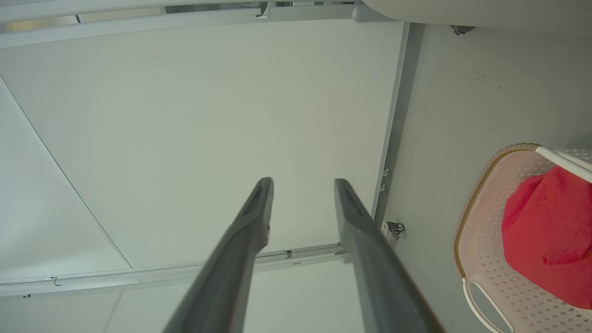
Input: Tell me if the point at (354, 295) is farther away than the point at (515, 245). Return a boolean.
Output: True
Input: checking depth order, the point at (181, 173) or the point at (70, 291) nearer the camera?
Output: The point at (181, 173)
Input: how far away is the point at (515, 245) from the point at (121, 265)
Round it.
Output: 141 cm
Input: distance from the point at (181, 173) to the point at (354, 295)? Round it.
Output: 81 cm
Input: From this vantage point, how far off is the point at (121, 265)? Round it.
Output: 104 cm
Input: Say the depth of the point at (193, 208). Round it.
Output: 92 cm
